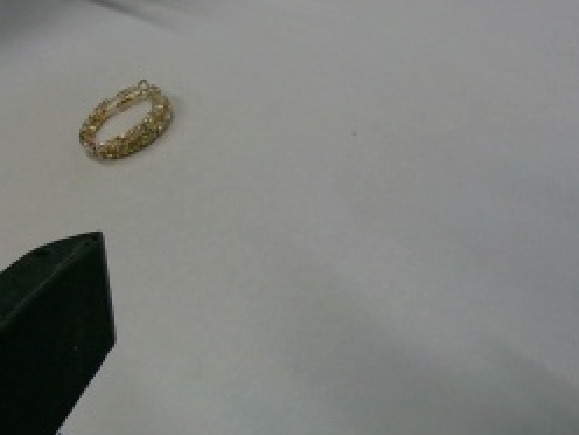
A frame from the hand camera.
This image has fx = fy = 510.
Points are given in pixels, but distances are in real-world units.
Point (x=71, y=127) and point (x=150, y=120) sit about 5.2 cm from each other.
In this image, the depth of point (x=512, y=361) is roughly 12.5 cm.
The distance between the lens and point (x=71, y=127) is 25.5 cm.
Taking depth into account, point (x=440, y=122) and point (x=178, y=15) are 19.6 cm apart.
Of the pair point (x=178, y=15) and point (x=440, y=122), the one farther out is point (x=178, y=15).
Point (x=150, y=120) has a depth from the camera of 23.1 cm.
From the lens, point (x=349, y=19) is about 25.6 cm away.
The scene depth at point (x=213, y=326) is 15.5 cm.
